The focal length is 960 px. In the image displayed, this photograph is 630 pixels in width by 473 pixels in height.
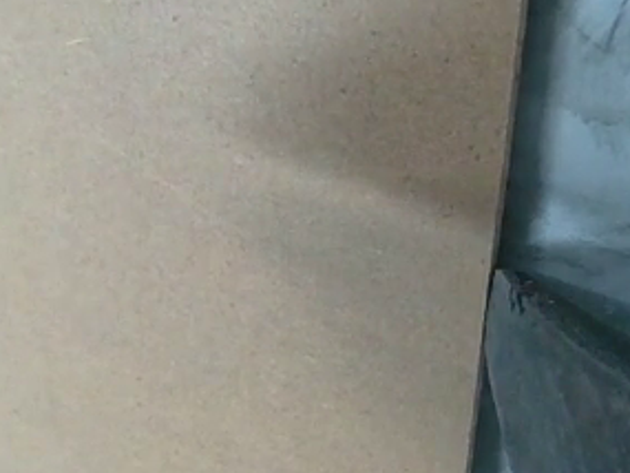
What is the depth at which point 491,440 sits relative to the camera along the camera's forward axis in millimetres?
172

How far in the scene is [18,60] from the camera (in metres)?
0.195

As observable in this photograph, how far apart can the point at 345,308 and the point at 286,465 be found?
0.160ft

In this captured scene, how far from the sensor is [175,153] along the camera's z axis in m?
0.181

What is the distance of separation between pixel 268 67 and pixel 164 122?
3.0cm

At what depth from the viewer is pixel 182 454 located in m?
0.228

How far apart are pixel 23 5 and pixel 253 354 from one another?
0.276 feet

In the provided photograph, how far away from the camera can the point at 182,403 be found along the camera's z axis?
0.218 metres

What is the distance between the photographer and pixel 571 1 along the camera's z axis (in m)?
0.125

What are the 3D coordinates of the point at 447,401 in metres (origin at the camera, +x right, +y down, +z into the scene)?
(0.022, 0.028, 0.168)

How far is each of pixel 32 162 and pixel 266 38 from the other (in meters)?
0.078

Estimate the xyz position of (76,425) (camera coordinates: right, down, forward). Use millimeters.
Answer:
(-63, 49, 250)

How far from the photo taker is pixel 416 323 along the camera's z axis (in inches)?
6.50

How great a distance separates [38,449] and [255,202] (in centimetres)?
13.3

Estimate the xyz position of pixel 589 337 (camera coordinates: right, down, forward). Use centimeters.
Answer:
(3.1, 1.1, 11.4)

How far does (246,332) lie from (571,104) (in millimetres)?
87

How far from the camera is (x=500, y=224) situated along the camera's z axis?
147 millimetres

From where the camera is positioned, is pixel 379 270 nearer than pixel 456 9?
No

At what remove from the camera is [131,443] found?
238 mm

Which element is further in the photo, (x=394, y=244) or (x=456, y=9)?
(x=394, y=244)
